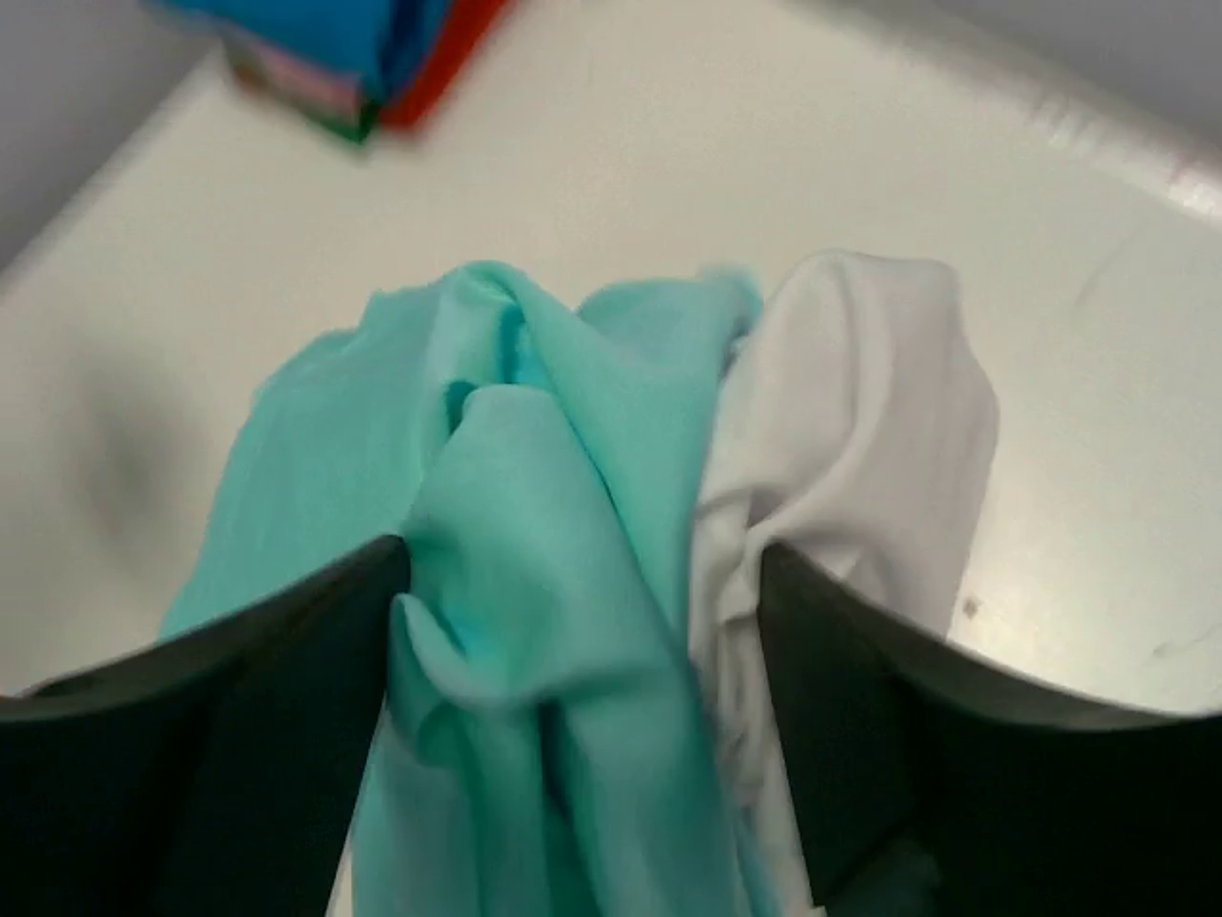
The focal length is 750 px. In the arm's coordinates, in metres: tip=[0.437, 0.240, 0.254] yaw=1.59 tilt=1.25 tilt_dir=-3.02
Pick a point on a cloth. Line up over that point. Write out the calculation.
Cloth: at (854, 440)
Where the gripper would land: (579, 553)
Error right in the image ≈ 0.054 m
Error up in the image ≈ 0.021 m
Image right, in the arm's axes = (cos(yaw), sin(yaw)) = (cos(1.59), sin(1.59)) = (-0.019, 1.000)
Image up, in the arm's axes = (-sin(yaw), cos(yaw)) = (-1.000, -0.019)
Move = error right · image right + error up · image up = 0.054 · (-0.019, 1.000) + 0.021 · (-1.000, -0.019) = (-0.022, 0.054) m
Goal = tip + move = (0.437, 0.240) + (-0.022, 0.054) = (0.415, 0.294) m
Length of the move = √((-0.022)² + 0.054²) = 0.058 m
Already lined up (within 0.02 m)? 0.058 ≥ 0.02, so no
